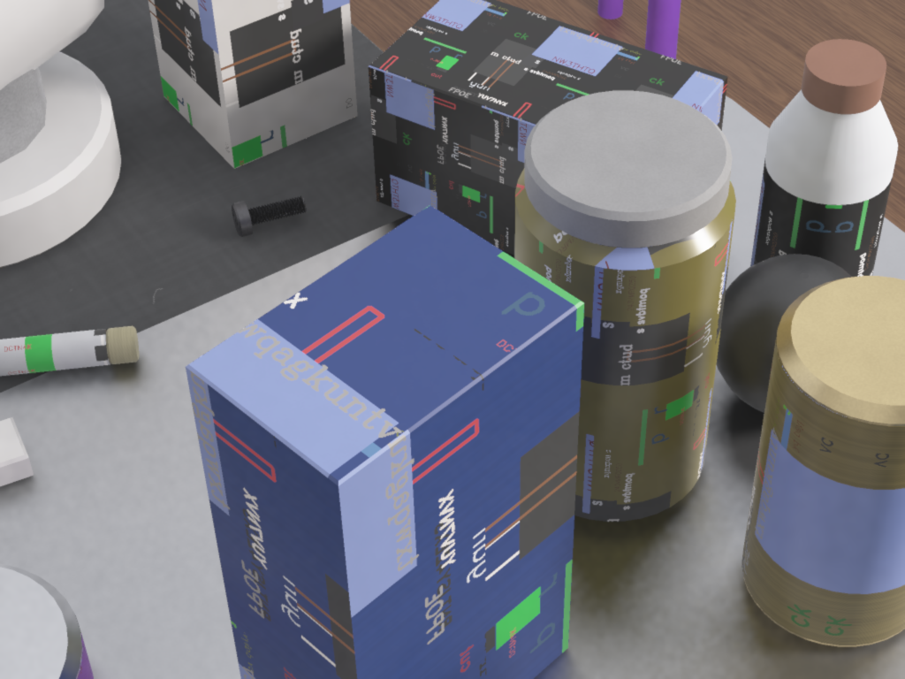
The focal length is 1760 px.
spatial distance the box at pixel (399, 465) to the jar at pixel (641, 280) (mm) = 132
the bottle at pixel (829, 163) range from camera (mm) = 664
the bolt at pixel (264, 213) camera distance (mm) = 774
